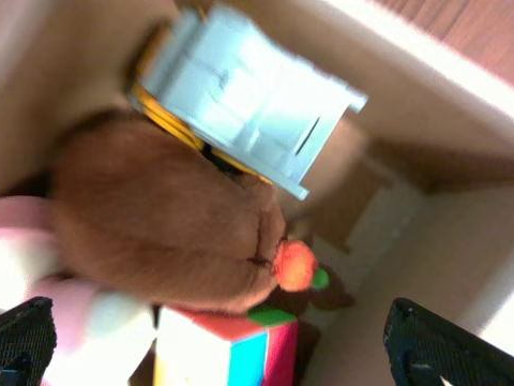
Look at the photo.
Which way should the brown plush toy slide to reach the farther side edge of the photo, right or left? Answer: Right
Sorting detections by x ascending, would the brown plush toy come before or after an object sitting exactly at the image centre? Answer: Before
